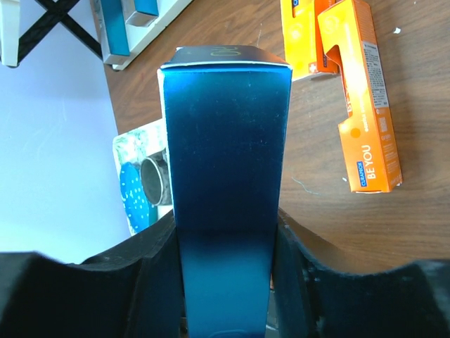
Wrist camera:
**Question:** is the claw on the left of the orange box at (346,24)?
**Answer:** Yes.

**Question:** The orange box at (346,24) is the target. Which way does the shiny blue box at (226,93) have to move in the image to reach it, right or left?
**Answer:** right

**Question:** Is the orange box at (346,24) located up or down from the shiny blue box at (226,93), as seen in the picture?
**Answer:** up

**Question:** Suppose the orange box at (346,24) doesn't move. Would the shiny blue box at (226,93) have to travel farther from the camera or closer to the camera to reach it?
**Answer:** farther

